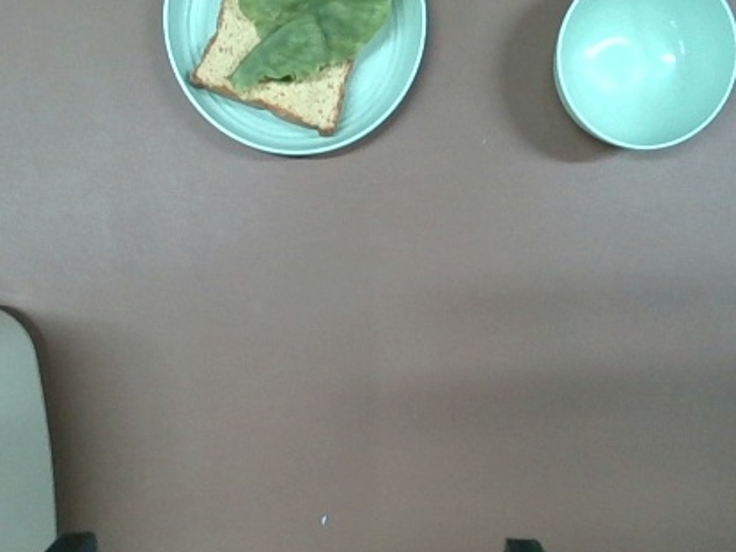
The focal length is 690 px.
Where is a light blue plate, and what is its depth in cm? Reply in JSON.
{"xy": [387, 64], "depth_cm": 53.0}
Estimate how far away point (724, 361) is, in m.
0.576
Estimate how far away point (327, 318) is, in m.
0.563
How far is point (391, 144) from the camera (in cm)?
54.7
